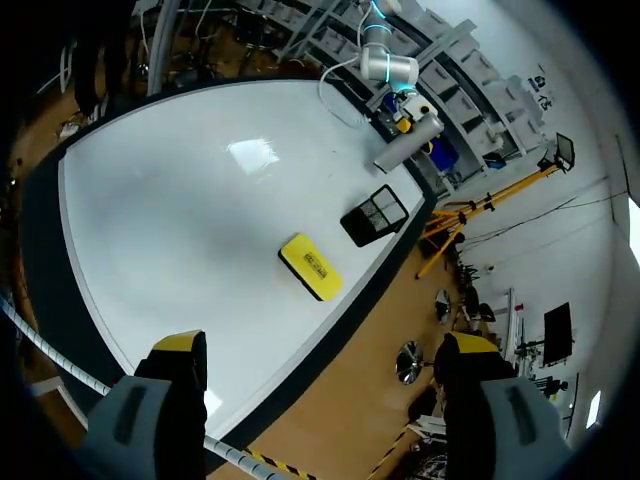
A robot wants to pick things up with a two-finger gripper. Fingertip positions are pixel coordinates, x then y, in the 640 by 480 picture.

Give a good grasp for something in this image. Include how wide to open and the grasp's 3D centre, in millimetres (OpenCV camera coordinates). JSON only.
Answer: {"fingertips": [[363, 196], [391, 234]], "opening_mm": 90, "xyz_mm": [101, -56, 393]}

